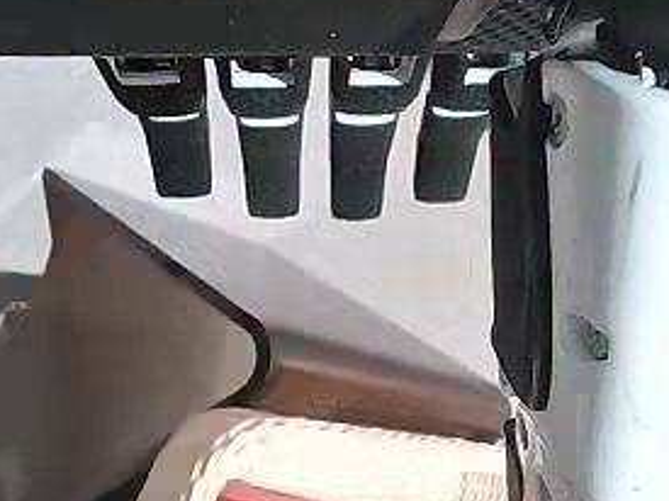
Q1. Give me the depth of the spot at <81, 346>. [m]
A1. 0.732

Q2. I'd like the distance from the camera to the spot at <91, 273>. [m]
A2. 0.724

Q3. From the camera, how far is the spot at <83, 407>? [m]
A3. 0.736

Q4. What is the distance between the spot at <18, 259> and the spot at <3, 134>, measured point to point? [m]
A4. 0.110

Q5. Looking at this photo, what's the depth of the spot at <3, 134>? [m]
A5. 0.672

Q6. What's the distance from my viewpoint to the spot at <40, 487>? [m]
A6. 0.743

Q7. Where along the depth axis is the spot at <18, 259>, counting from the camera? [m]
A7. 0.695

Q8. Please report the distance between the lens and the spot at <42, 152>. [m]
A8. 0.696

